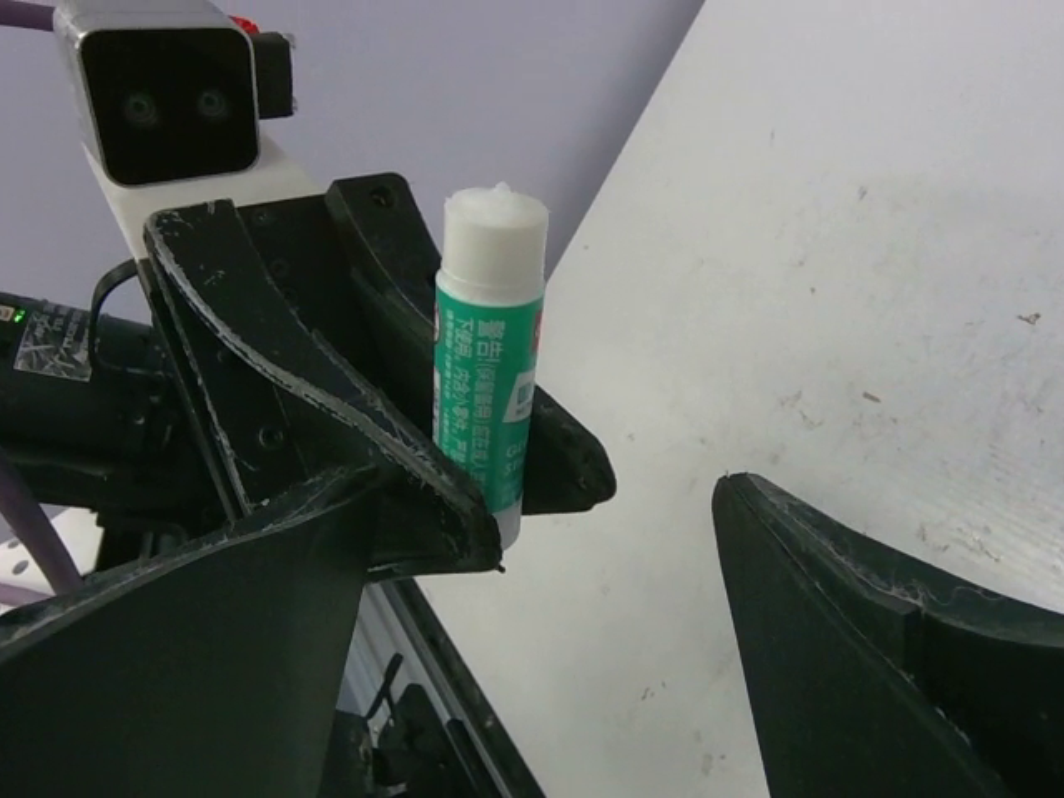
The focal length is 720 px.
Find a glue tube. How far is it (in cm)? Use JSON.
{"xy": [491, 283], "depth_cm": 12.2}
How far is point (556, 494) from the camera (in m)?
0.152
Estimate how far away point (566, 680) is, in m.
0.533
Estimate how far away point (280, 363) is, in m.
0.160
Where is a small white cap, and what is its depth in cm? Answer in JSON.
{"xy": [496, 216], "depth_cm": 11.9}
